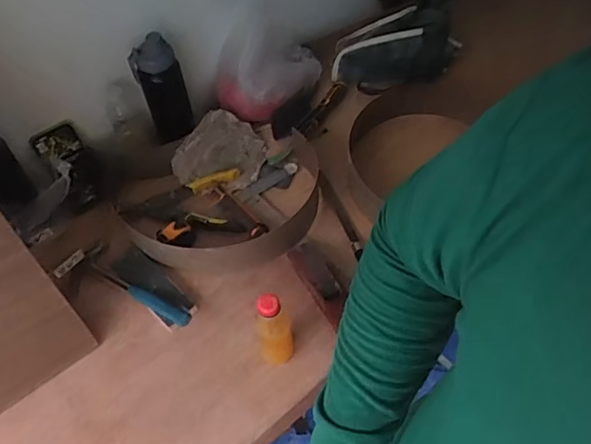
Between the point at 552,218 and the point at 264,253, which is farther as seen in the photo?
the point at 264,253

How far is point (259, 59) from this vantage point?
1.104 meters

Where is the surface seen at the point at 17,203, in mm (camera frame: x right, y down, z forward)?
(-456, -31, 875)

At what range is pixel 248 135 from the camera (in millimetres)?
1077

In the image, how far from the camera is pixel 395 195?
443 millimetres

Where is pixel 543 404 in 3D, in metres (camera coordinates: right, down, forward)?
(0.099, 0.073, 0.215)

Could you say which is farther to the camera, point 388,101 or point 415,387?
point 388,101

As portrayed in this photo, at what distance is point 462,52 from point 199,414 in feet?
2.909

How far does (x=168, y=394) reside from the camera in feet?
2.676

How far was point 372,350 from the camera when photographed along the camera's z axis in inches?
17.77

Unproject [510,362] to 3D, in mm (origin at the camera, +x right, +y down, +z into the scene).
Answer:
(92, 60, 229)

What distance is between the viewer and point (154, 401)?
810 mm

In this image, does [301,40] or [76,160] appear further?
[301,40]

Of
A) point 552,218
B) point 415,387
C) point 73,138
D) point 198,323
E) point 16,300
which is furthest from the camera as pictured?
point 73,138

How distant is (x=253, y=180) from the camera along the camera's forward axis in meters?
1.032

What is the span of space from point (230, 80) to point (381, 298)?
0.813 metres

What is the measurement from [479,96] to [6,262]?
0.973 m

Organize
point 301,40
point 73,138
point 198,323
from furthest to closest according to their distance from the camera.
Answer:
point 301,40 > point 73,138 > point 198,323

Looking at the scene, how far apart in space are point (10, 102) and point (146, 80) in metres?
0.255

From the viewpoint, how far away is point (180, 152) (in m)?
1.028

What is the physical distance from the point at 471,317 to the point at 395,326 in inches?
7.40

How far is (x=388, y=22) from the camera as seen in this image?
108.4 centimetres

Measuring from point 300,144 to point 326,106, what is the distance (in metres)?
0.129
